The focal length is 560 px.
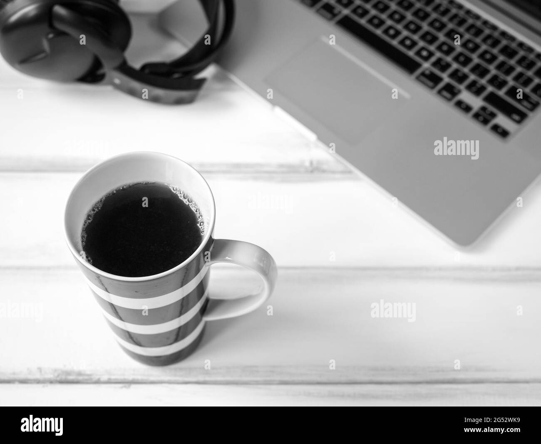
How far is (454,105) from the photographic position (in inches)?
26.4

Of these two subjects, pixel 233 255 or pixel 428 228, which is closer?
pixel 233 255

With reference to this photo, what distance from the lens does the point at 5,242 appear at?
23.2 inches

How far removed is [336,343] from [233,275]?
4.9 inches

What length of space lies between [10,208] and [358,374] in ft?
1.33

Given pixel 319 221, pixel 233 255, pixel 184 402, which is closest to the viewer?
pixel 233 255

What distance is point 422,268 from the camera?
23.3 inches

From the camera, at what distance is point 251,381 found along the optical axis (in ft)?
1.75

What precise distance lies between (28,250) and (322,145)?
0.34 metres

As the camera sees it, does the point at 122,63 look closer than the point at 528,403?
No

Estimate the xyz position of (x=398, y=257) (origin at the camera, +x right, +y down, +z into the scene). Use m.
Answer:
(0.14, 0.04, 0.60)

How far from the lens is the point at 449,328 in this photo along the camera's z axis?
1.85 ft

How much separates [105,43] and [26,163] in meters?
0.16

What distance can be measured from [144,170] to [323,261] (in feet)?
0.75

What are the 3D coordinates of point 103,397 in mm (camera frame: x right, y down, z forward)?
(-154, 161, 520)

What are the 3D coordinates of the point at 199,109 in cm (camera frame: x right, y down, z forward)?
(-9, -13, 68)

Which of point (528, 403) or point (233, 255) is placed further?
point (528, 403)

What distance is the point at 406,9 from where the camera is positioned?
73 cm

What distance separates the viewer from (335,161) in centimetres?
65

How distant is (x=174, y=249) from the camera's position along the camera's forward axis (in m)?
0.44

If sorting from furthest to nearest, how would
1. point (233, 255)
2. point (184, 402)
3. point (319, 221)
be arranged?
point (319, 221)
point (184, 402)
point (233, 255)

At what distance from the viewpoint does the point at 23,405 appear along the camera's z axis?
515mm

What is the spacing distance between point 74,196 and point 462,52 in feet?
1.69
